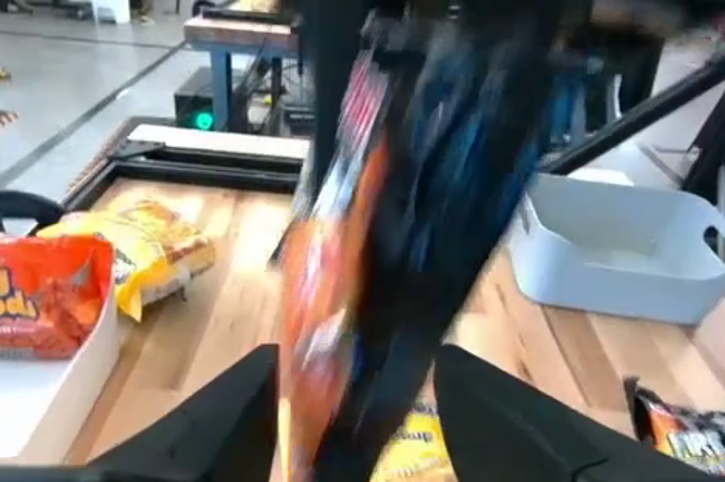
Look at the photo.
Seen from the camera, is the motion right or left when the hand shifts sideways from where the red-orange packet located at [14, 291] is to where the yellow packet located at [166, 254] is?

right

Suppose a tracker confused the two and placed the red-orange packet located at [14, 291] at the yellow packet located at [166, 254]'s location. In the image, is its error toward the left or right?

right

